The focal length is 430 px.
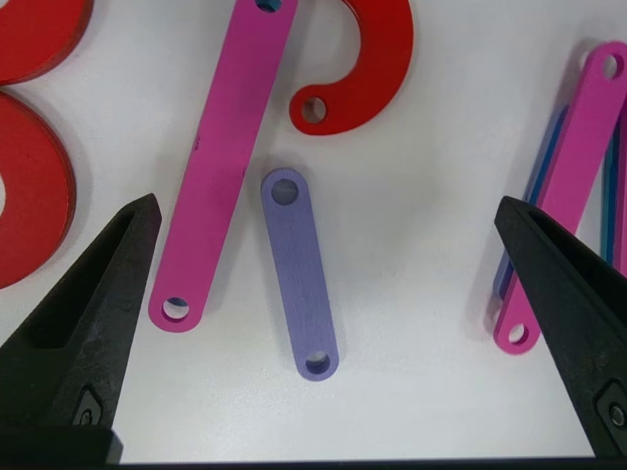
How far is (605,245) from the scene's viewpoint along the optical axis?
0.197m

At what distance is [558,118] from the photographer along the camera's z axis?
0.583 feet

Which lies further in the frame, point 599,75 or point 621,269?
point 621,269

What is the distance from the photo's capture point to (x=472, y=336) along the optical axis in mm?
196

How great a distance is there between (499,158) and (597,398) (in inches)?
4.63

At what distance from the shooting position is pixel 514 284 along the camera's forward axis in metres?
0.182

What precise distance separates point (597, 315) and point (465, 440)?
150 millimetres

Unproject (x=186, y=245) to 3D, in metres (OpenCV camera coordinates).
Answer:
(-0.046, 0.004, 0.155)

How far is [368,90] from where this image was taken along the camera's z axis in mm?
157

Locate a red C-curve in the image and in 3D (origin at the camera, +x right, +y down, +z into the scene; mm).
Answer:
(370, 65), at (20, -61, 156)

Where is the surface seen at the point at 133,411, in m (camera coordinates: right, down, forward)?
(-0.073, 0.072, 0.173)

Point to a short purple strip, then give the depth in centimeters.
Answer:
[300, 273], 16.7 centimeters

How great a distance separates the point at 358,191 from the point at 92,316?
116 mm

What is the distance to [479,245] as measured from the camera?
0.187 meters

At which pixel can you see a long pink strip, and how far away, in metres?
[223,159], 0.151 metres

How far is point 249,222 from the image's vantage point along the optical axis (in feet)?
0.547

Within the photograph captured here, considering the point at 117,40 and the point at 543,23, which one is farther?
the point at 543,23

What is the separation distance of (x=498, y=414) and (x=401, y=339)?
6.6 centimetres

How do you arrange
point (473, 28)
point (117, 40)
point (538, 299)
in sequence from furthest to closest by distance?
point (473, 28), point (117, 40), point (538, 299)

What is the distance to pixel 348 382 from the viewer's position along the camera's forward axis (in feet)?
0.618
